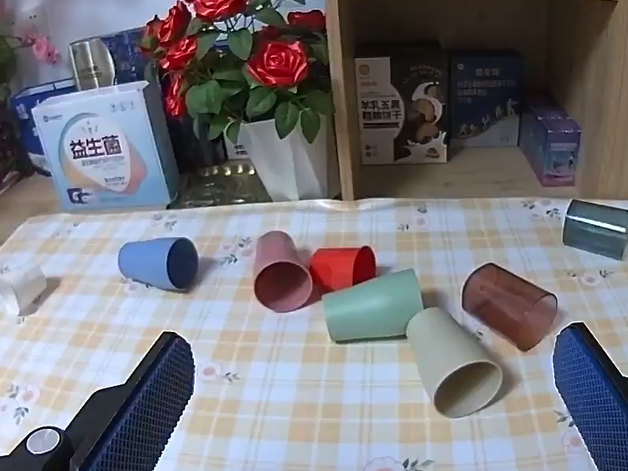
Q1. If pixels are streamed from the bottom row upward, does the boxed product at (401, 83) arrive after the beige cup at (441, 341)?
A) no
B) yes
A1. B)

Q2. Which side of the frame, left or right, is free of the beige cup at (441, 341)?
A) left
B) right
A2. A)

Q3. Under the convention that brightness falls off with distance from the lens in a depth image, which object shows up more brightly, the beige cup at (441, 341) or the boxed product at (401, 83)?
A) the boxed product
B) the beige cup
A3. B)

